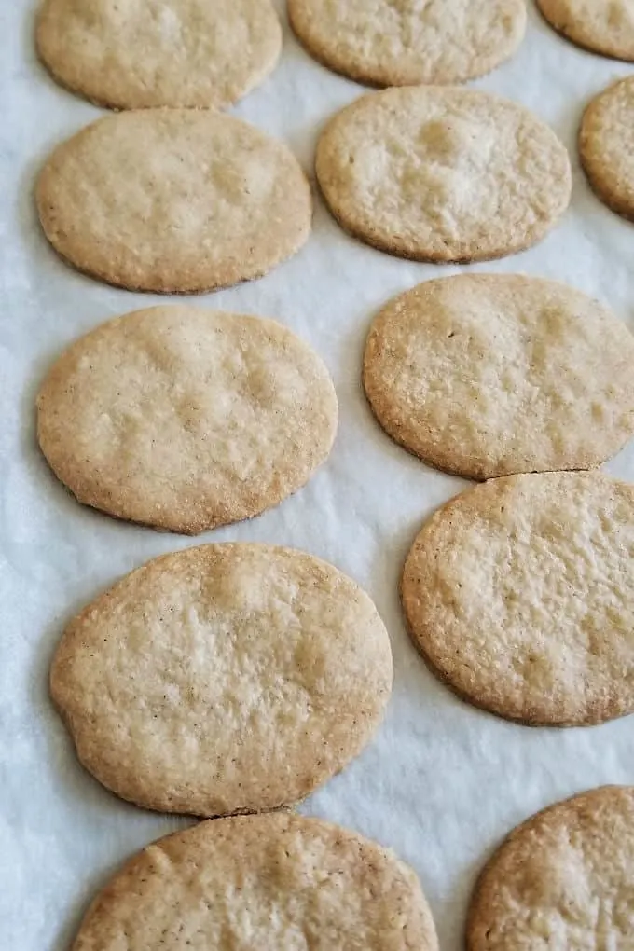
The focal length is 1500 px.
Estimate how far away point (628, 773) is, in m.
0.305
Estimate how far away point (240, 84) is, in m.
0.389
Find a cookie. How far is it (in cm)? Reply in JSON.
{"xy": [222, 680], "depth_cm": 30.4}
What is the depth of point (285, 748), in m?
0.297
